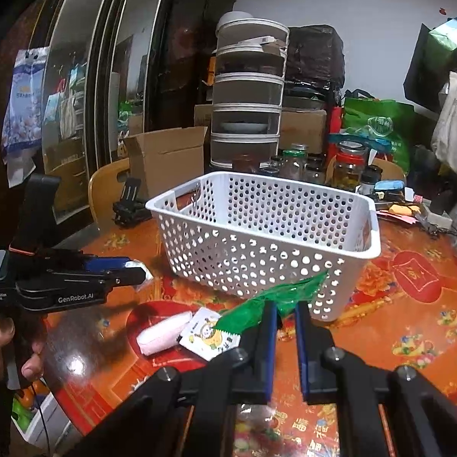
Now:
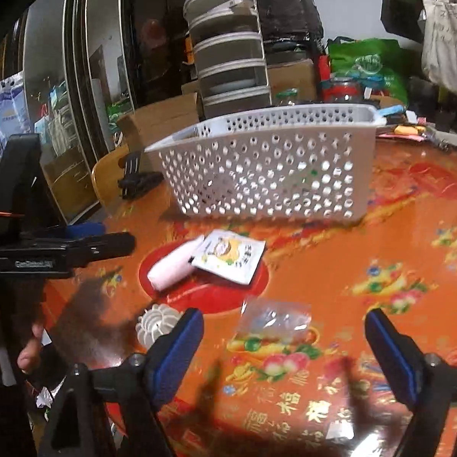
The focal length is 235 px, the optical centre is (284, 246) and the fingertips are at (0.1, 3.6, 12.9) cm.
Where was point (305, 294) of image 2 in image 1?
[274, 386]
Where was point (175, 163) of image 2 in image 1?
[174, 231]
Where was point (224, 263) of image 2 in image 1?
[208, 347]
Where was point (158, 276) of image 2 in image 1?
[148, 343]
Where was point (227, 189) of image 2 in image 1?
[219, 270]
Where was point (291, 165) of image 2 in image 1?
[283, 271]
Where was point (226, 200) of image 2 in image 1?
[216, 278]
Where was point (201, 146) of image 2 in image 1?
[201, 228]
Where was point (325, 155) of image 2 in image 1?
[316, 271]
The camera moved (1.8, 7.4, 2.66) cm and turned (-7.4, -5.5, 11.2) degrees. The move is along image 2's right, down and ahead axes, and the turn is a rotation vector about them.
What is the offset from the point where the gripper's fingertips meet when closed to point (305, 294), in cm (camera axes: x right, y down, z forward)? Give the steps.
In image 1: (274, 386)
Lens distortion: too large to triangulate
Depth by eye ≈ 20.6 cm
Right of the camera = (x - centre x) × depth / focal length = (305 - 284) × 20.6 / 235 = 1.8 cm
Down from the camera = (y - centre y) × depth / focal length = (294 - 246) × 20.6 / 235 = 4.2 cm
Offset = (right, down, depth) - fingertips = (1.8, 4.2, 20.6) - (0.1, 3.6, 12.9) = (1.7, 0.6, 7.7) cm
Between the fingers? no
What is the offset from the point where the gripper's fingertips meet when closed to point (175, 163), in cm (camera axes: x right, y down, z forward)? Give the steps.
In image 1: (174, 231)
Lens distortion: too large to triangulate
Depth by eye ≈ 26.4 cm
Right of the camera ≈ -13.9 cm
Down from the camera ≈ -10.7 cm
Offset = (right, down, depth) - fingertips = (-13.9, -10.7, 26.4) - (0.1, 3.6, 12.9) = (-14.0, -14.3, 13.5) cm
Between the fingers? no
